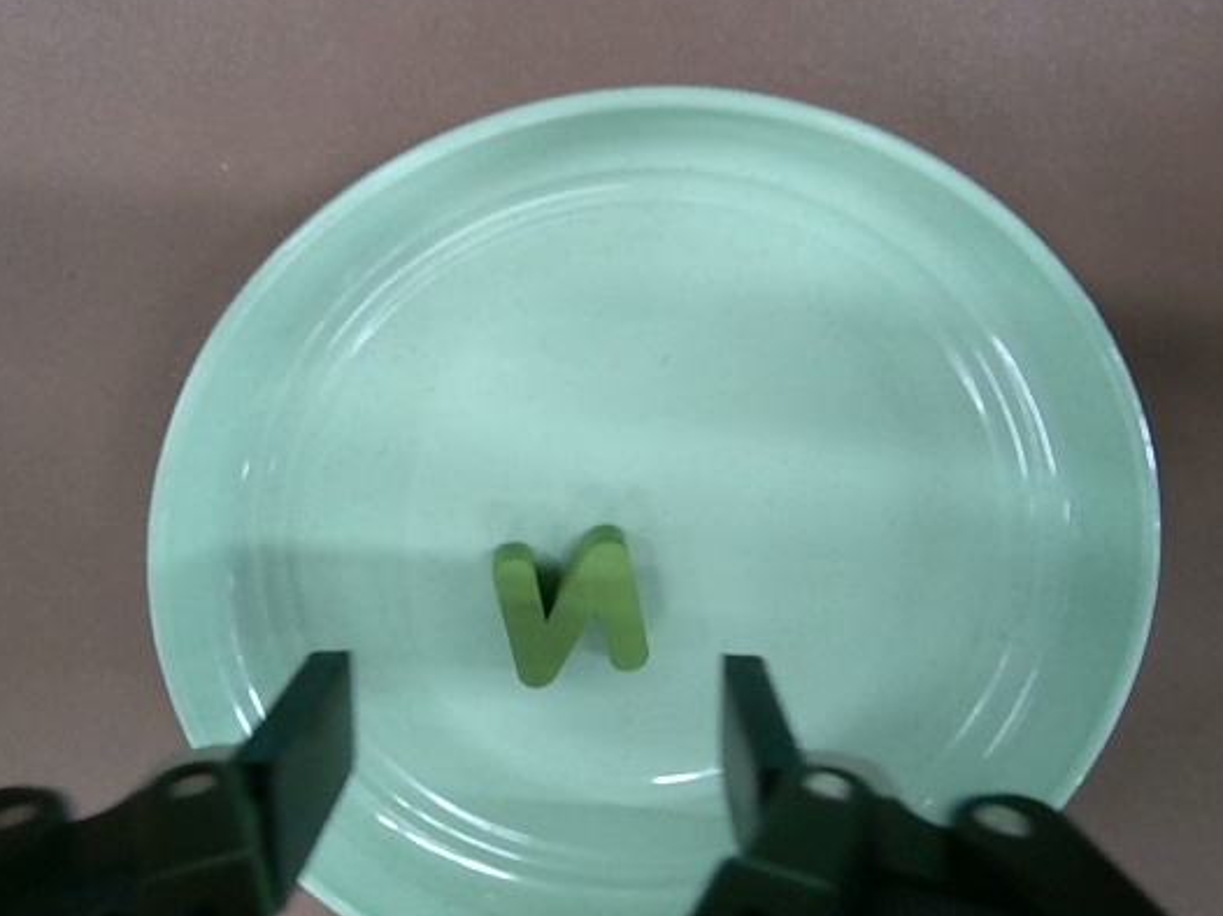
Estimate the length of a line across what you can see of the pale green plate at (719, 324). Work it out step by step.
Physical size ≈ 19.0 cm
Edges: (163, 662), (1114, 347)
Size in pixels = √((1114 − 163)² + (662 − 347)²) = 1002 px
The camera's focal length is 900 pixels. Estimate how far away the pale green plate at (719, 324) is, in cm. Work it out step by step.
Depth = focal length × physical size ÷ size in pixels = 900 × 19.0 ÷ 1002 = 17.1 cm
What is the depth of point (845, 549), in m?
0.197
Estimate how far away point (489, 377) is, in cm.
18.6
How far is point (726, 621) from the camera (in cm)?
20.2
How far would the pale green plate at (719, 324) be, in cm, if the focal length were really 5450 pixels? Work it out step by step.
Depth = focal length × physical size ÷ size in pixels = 5450 × 19.0 ÷ 1002 = 103.3 cm
